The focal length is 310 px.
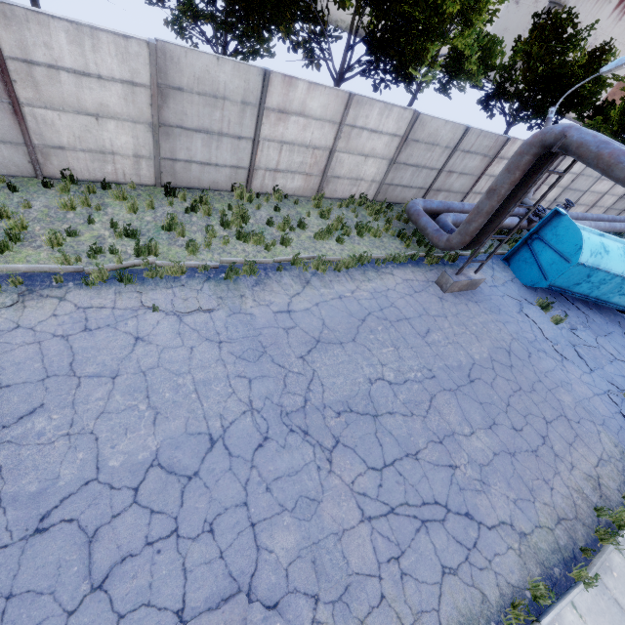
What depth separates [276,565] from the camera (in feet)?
15.1

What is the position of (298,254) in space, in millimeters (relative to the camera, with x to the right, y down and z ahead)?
(-409, -1679, 9031)

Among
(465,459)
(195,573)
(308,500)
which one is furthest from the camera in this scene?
(465,459)

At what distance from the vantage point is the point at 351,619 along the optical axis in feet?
14.6

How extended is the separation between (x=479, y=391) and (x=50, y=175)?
12942mm

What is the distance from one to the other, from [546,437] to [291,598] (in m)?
7.13

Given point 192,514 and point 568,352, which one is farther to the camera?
point 568,352

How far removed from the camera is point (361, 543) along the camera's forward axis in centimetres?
511

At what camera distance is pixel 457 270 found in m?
11.0

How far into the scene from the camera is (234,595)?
13.7 ft

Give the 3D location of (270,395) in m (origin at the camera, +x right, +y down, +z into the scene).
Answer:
(-0.84, 1.70, 6.35)

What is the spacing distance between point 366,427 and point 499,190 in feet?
25.3

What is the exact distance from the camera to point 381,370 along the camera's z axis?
25.2 ft

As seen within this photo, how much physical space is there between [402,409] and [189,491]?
4591mm

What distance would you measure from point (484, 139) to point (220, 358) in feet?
47.8

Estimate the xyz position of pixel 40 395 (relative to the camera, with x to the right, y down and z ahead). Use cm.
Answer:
(-446, 135, 512)

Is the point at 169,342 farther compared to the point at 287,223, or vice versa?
the point at 287,223

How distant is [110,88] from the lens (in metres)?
7.57

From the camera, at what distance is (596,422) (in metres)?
8.81

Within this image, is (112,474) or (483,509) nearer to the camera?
(112,474)

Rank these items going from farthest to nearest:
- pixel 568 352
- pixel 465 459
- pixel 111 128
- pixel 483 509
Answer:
pixel 568 352 → pixel 111 128 → pixel 465 459 → pixel 483 509

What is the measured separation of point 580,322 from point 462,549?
11204 mm

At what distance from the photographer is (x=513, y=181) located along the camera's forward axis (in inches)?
346
